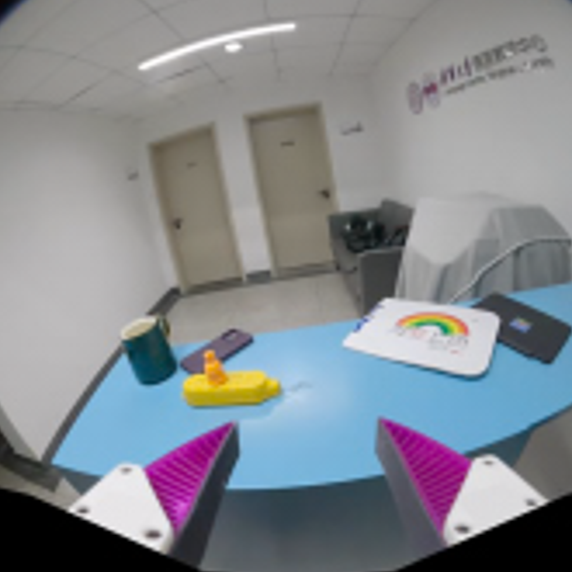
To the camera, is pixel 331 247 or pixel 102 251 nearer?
pixel 102 251

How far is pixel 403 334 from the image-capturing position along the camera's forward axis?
559 mm

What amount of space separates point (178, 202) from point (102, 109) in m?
1.68

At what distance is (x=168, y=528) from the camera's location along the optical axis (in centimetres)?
6.0

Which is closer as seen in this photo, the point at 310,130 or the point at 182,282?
the point at 310,130

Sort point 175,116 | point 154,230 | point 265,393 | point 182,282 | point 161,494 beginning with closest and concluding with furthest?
1. point 161,494
2. point 265,393
3. point 175,116
4. point 154,230
5. point 182,282

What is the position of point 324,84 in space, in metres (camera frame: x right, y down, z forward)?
(0.426, -2.449, 3.054)

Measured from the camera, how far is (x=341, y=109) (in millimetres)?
3157

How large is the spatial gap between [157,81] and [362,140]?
2402mm

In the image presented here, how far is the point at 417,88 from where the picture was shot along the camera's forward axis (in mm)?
1855

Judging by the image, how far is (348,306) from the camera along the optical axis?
2.71 metres

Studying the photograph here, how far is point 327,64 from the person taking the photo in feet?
8.47

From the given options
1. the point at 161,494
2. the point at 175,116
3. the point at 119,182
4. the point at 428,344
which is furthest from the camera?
the point at 175,116

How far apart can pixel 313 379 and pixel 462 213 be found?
0.84m

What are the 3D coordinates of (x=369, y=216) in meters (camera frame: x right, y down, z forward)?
(0.964, -0.825, 3.408)

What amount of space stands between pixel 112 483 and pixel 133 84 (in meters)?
3.07

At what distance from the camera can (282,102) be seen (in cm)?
314.7

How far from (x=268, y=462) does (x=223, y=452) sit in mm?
274

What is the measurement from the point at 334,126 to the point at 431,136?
160.8 cm

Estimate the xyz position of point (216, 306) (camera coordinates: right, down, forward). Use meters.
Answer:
(-0.767, 0.221, 3.292)

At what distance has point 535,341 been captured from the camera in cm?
42.3

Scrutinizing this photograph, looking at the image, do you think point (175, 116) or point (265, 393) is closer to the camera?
point (265, 393)

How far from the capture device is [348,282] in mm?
2699
